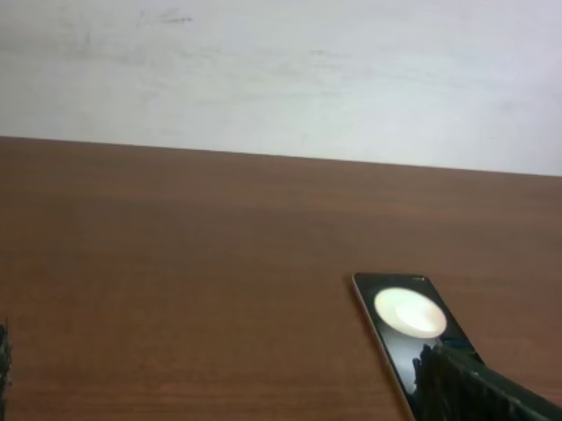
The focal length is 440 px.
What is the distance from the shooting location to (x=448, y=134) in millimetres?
651

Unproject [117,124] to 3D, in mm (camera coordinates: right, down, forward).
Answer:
(-222, -117, 577)

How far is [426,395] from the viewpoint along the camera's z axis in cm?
10.0

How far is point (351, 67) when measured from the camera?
0.58 m

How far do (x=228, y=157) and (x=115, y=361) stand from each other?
0.36m

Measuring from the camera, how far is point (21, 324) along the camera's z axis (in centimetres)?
30.0

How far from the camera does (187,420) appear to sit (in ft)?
0.86

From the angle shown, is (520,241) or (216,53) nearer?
(520,241)

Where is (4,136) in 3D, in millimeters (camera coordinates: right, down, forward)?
(-380, -102, 563)

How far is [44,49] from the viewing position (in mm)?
515

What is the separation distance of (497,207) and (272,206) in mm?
282

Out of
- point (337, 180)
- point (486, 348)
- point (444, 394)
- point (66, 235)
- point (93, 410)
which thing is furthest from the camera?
point (337, 180)

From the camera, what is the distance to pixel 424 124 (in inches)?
25.14

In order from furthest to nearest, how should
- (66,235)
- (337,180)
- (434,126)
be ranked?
(434,126) > (337,180) > (66,235)

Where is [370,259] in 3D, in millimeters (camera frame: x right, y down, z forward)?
(84, 47, 442)

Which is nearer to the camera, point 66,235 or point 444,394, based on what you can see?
point 444,394

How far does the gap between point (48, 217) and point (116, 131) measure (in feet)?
0.66

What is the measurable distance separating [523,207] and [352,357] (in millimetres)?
372

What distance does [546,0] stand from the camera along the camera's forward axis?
576 mm

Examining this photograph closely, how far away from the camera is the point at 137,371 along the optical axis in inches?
11.24

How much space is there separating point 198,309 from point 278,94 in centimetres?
34.1

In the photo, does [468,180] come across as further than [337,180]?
Yes

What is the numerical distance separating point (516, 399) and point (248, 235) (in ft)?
1.24
